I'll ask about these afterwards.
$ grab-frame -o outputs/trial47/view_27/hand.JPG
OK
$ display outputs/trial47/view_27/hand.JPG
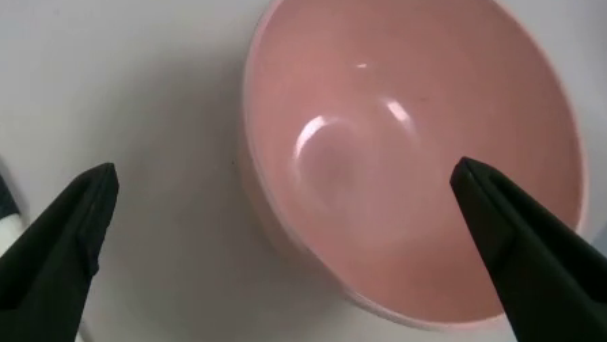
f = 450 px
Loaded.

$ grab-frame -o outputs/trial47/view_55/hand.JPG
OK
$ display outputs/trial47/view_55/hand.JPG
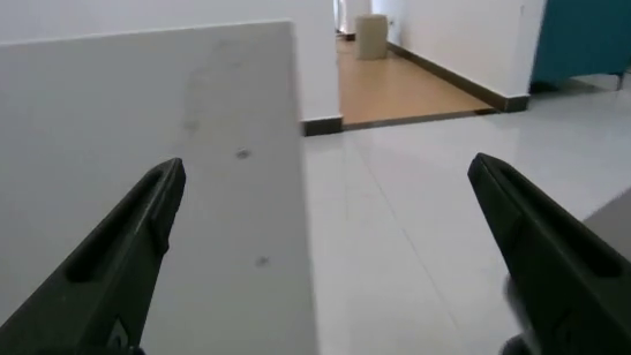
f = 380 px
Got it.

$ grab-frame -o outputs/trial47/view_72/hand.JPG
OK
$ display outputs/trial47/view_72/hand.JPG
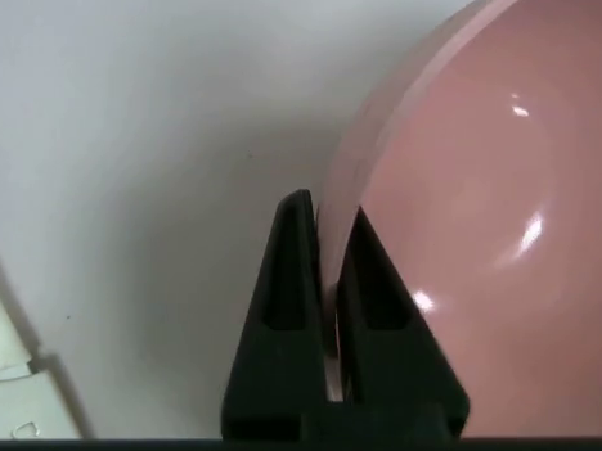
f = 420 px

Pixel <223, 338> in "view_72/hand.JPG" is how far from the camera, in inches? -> ~6 inches
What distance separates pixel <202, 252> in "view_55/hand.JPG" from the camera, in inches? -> ~16 inches
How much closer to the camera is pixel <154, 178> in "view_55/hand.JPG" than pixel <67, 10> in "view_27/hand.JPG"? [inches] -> 4 inches
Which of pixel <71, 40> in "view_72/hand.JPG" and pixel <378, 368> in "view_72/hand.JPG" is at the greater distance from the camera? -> Pixel <71, 40> in "view_72/hand.JPG"
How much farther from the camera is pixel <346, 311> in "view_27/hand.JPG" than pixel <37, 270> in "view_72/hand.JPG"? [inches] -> 3 inches
